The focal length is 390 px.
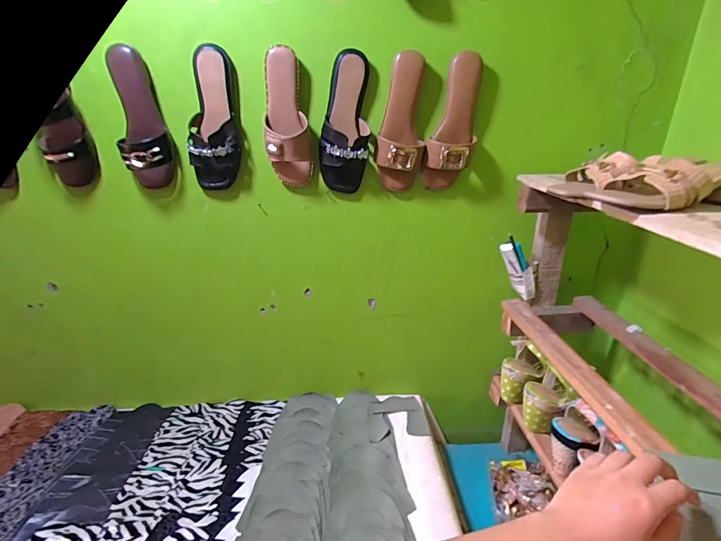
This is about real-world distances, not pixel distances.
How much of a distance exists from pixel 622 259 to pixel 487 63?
1.831 ft

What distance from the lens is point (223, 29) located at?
71.7 centimetres

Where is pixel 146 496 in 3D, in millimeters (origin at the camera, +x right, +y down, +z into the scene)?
(-417, 440, 755)

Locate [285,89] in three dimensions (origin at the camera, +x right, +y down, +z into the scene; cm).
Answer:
(-14.2, -34.3, 73.7)

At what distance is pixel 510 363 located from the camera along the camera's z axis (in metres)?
0.804

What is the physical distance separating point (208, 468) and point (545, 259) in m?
0.844

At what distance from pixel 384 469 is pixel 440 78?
2.627 feet

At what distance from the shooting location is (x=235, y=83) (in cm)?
74.6

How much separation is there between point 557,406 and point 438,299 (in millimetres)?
342

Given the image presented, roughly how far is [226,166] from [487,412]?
88.1cm

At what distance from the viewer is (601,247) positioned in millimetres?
910

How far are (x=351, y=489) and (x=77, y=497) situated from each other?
20.95 inches

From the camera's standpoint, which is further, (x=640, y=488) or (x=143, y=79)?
(x=143, y=79)

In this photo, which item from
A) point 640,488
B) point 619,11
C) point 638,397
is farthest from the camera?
point 638,397

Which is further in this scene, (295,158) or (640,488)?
(295,158)

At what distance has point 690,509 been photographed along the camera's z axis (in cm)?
38.0

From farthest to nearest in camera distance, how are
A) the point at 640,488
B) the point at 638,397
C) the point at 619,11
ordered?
the point at 638,397 > the point at 619,11 > the point at 640,488

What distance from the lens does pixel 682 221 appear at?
0.452 meters

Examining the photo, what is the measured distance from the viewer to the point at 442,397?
1043 mm

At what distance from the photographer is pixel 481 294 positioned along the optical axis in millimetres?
936

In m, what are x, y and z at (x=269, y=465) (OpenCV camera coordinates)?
(-0.190, 0.407, 0.811)

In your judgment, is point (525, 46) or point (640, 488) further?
point (525, 46)

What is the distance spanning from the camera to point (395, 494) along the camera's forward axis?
753 mm
